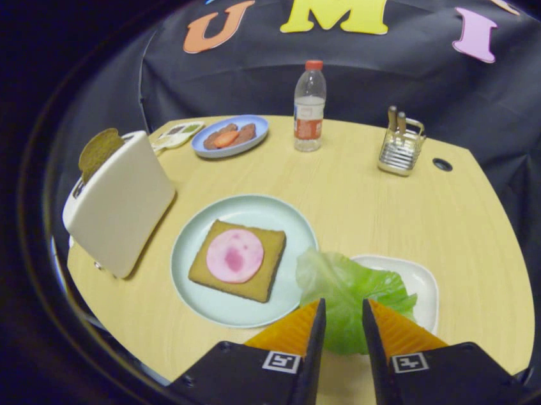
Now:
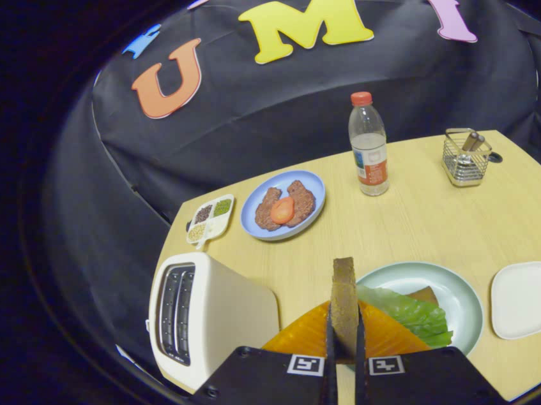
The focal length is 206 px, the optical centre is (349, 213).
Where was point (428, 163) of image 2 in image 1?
[370, 144]
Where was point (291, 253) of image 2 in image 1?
[209, 170]
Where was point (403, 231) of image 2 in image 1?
[299, 181]
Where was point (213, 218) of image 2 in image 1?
[178, 134]
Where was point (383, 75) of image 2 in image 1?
[377, 66]
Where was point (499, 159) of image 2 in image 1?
[448, 169]
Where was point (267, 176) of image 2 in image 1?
[237, 116]
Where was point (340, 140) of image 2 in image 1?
hidden
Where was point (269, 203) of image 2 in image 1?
[221, 133]
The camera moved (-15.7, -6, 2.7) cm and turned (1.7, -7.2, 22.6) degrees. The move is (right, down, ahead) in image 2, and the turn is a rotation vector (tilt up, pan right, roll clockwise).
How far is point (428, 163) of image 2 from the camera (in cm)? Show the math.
Match in image 1: (370, 144)
Lens distortion: too large to triangulate
Depth ~ 47.2 cm
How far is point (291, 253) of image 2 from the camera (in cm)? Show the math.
Match in image 1: (209, 170)
Lens distortion: too large to triangulate
Depth ~ 35.1 cm
